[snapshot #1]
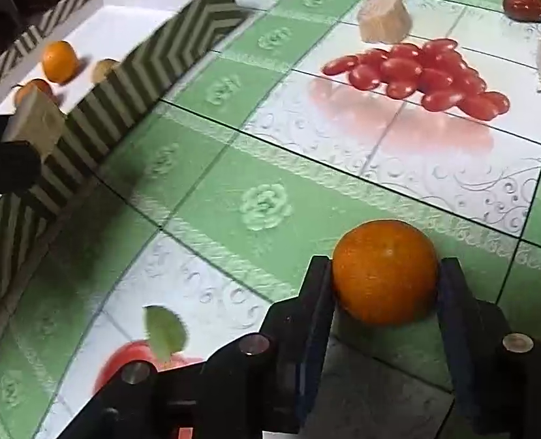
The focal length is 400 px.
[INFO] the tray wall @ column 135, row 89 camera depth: 211 mm
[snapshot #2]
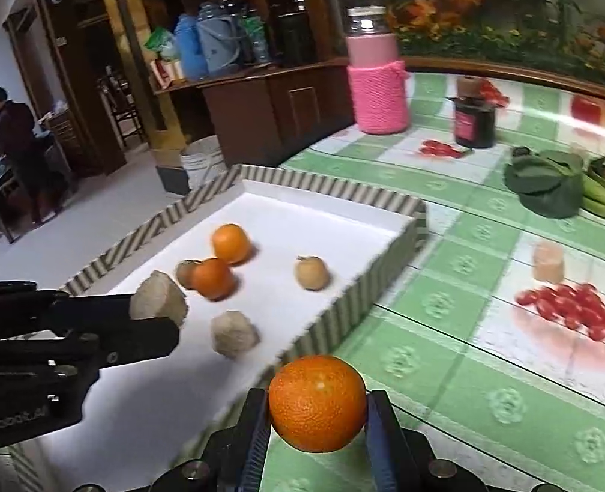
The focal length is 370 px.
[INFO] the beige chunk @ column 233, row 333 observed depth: 221 mm
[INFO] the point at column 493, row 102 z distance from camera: 507 mm
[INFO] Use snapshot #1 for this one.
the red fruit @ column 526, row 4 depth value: 164 mm
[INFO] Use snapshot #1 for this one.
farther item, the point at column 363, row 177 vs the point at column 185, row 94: the point at column 185, row 94
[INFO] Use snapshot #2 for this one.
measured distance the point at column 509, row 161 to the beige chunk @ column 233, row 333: 374 mm
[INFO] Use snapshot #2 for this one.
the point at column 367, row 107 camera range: 487 mm
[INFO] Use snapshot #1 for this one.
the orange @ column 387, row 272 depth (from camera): 108 mm
